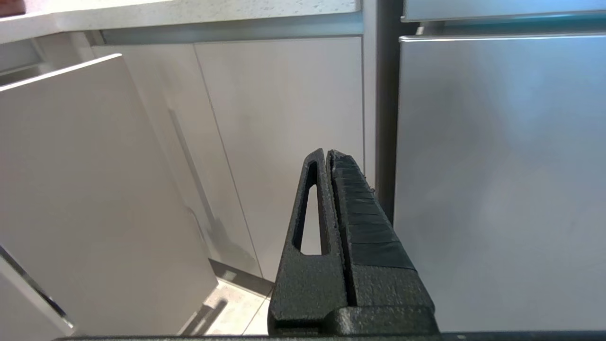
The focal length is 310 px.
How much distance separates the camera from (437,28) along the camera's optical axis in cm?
29.7

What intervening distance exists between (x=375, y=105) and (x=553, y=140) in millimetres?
222

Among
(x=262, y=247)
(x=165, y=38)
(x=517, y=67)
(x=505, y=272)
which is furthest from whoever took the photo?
(x=262, y=247)

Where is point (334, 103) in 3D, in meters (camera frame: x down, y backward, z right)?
(-0.106, -0.477, 0.048)

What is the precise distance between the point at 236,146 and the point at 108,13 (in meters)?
0.328

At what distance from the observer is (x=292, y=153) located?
568mm

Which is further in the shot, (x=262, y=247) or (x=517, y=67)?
(x=262, y=247)

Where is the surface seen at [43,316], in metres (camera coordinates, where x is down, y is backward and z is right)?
(0.352, -0.736, -0.632)

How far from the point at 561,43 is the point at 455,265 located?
0.300 m

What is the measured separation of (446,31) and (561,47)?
0.306 feet

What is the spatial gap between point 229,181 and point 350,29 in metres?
0.431

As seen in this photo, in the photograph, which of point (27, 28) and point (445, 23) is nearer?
point (445, 23)

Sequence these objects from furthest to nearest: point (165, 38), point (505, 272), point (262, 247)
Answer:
point (262, 247) > point (165, 38) > point (505, 272)

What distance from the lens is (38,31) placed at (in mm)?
613

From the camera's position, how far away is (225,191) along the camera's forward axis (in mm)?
729

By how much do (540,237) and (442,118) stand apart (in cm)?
18.5

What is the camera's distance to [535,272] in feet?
1.231

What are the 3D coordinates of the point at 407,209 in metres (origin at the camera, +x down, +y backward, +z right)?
(0.053, -0.424, 0.145)

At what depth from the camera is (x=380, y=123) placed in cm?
47.3

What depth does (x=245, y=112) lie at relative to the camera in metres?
0.565

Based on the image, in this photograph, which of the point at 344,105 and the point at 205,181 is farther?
the point at 205,181

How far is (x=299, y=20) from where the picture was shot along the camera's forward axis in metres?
0.428

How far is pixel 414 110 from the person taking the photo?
344mm
